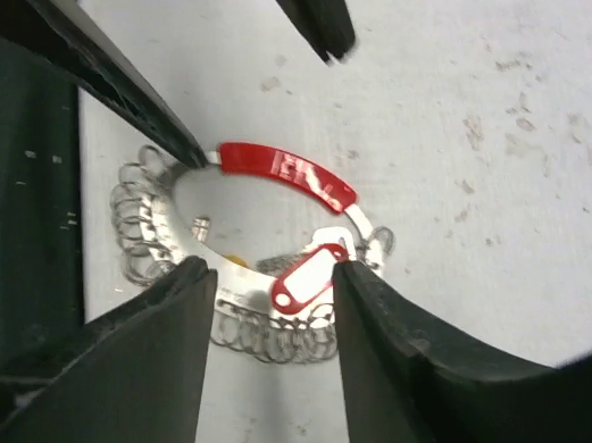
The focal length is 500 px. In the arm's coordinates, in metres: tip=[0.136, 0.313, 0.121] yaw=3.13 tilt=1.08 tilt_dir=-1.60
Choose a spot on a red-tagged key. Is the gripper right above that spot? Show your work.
Red-tagged key: pixel (303, 283)
Spot straight below the gripper: (264, 288)
Gap right in the image ~ 0.021 m
Gap up in the image ~ 0.003 m
Image right, in the arm's axes = (cos(yaw), sin(yaw)) = (cos(3.13), sin(3.13)) = (-1.000, 0.012)
Image up, in the arm's axes = (-sin(yaw), cos(yaw)) = (-0.012, -1.000)
Move = gap right * image right + gap up * image up = 0.021 * (-1.000, 0.012) + 0.003 * (-0.012, -1.000) = (-0.021, -0.003) m
Target = tip + move = (0.136, 0.313) + (-0.021, -0.003) = (0.115, 0.310) m
Distance to move = sqrt((-0.021)**2 + (-0.003)**2) = 0.021 m
Lined up (within 0.02 m)? 0.021 >= 0.02, so no
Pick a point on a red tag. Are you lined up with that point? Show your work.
Red tag: pixel (250, 158)
Spot straight below the gripper: (264, 288)
Gap right in the image ~ -0.009 m
Gap up in the image ~ 0.072 m
Image right, in the arm's axes = (cos(yaw), sin(yaw)) = (cos(3.13), sin(3.13)) = (-1.000, 0.012)
Image up, in the arm's axes = (-sin(yaw), cos(yaw)) = (-0.012, -1.000)
Move = gap right * image right + gap up * image up = -0.009 * (-1.000, 0.012) + 0.072 * (-0.012, -1.000) = (0.008, -0.072) m
Target = tip + move = (0.136, 0.313) + (0.008, -0.072) = (0.144, 0.241) m
Distance to move = sqrt(0.008**2 + (-0.072)**2) = 0.072 m
Lined up (within 0.02 m)? 0.072 >= 0.02, so no
